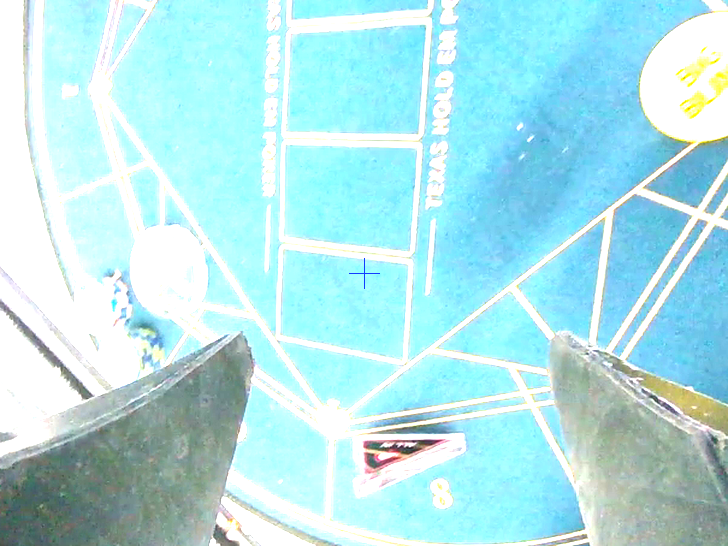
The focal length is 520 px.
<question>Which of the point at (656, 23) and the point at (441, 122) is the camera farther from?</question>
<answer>The point at (441, 122).</answer>
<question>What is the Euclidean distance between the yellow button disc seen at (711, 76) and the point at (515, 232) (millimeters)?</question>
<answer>106 millimeters.</answer>
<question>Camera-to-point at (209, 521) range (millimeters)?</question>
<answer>120 millimeters.</answer>
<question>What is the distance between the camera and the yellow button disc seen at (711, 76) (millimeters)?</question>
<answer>207 millimeters.</answer>
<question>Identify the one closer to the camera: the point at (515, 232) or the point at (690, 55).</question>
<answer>The point at (690, 55).</answer>
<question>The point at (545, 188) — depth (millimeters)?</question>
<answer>249 millimeters.</answer>
